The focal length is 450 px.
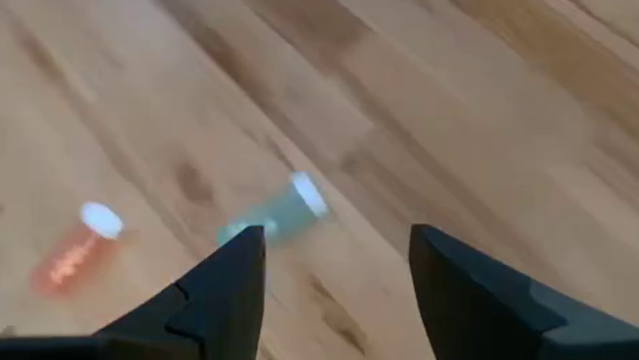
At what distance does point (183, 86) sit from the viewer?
305 mm

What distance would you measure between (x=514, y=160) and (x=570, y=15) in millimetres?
95

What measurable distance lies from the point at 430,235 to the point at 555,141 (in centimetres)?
18.9

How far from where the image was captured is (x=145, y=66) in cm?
31.4

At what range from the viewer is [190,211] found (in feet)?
0.933

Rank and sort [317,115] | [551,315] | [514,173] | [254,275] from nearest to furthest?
1. [551,315]
2. [254,275]
3. [514,173]
4. [317,115]

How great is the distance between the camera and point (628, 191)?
242mm

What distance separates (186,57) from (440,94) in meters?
0.174

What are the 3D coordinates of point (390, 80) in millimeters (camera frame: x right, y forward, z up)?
(44, 278, 62)

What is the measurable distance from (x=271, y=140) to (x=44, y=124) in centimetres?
17.8

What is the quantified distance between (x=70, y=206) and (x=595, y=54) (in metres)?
0.346

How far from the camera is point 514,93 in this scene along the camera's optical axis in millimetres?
262

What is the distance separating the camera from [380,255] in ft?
0.846

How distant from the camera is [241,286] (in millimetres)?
78

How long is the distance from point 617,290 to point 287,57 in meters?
0.230

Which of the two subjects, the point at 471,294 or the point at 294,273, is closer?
the point at 471,294

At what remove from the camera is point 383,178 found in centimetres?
26.6

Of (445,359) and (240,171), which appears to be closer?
(445,359)

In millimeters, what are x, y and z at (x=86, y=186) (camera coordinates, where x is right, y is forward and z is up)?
(-162, 302, -5)

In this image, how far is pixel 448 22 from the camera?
0.914 feet

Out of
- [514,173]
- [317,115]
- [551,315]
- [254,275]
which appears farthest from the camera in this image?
[317,115]

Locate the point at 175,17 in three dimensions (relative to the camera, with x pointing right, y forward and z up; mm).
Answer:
(-105, 317, 119)
